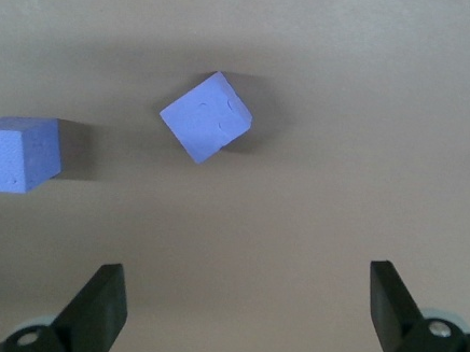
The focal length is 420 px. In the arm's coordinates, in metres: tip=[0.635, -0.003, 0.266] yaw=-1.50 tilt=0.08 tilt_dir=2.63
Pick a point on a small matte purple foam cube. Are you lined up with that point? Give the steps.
Small matte purple foam cube: pixel (9, 154)
Spot straight below the gripper: (274, 125)
Error right in the image ≈ -0.242 m
Error up in the image ≈ -0.013 m
Image right, in the arm's axes = (cos(yaw), sin(yaw)) = (cos(-1.50), sin(-1.50)) = (0.071, -0.997)
Image up, in the arm's axes = (-sin(yaw), cos(yaw)) = (0.997, 0.071)
Move = error right × image right + error up × image up = -0.242 × (0.071, -0.997) + (-0.013) × (0.997, 0.071) = (-0.030, 0.240) m
Goal = tip + move = (0.635, -0.003) + (-0.030, 0.240) = (0.605, 0.237) m
Distance to move = √((-0.030)² + 0.240²) = 0.242 m
Lined up (within 0.02 m)? 0.242 ≥ 0.02, so no
